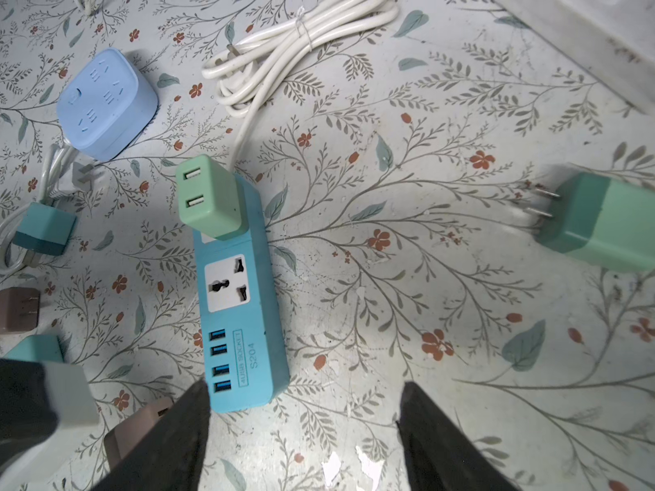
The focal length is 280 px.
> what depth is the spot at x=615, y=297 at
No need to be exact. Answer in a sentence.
The z-distance from the camera to the spot at x=615, y=297 is 7 inches.
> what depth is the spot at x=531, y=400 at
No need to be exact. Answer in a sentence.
The z-distance from the camera to the spot at x=531, y=400 is 7 inches.
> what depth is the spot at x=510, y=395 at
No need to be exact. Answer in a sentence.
The z-distance from the camera to the spot at x=510, y=395 is 7 inches.
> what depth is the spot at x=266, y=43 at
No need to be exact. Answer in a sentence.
The z-distance from the camera to the spot at x=266, y=43 is 9 inches.
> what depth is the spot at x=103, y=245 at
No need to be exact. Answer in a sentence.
The z-distance from the camera to the spot at x=103, y=245 is 10 inches.
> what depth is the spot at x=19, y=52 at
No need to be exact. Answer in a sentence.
The z-distance from the camera to the spot at x=19, y=52 is 15 inches.
